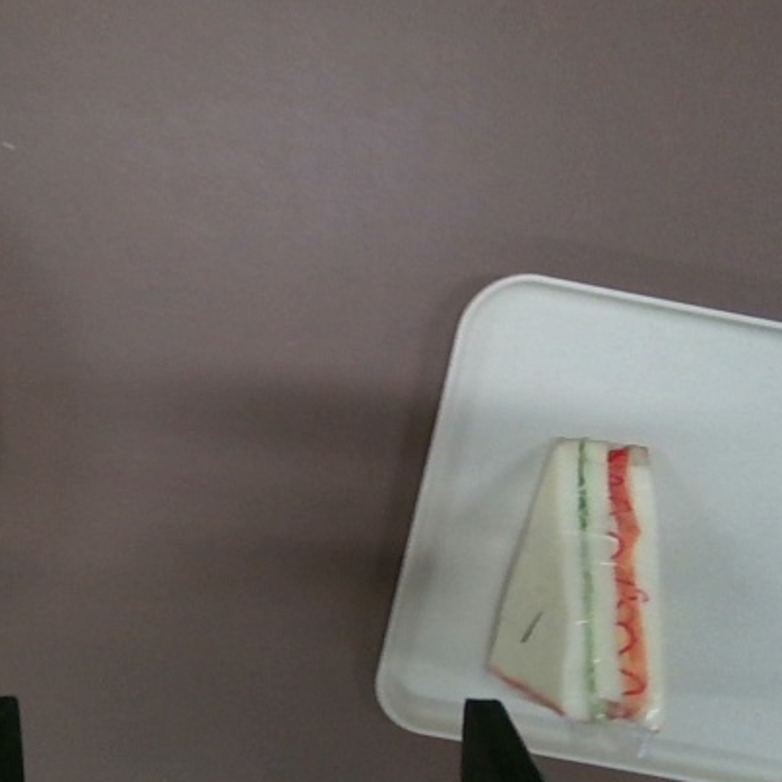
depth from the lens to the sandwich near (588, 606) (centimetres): 34.6
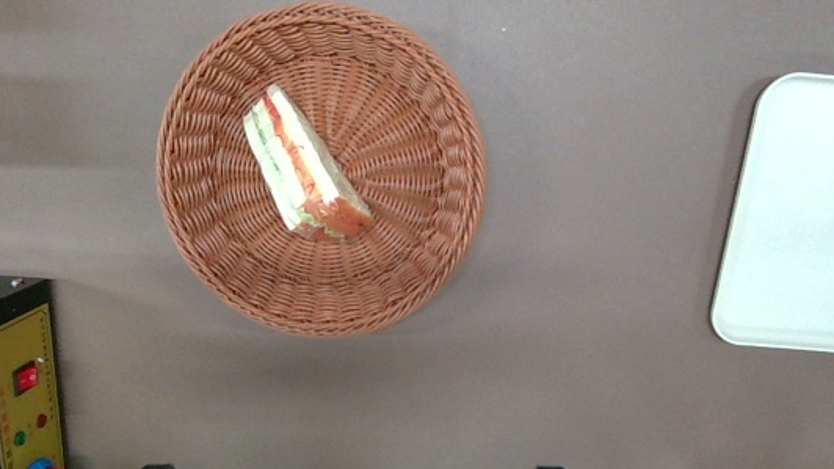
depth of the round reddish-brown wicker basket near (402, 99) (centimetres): 56.1
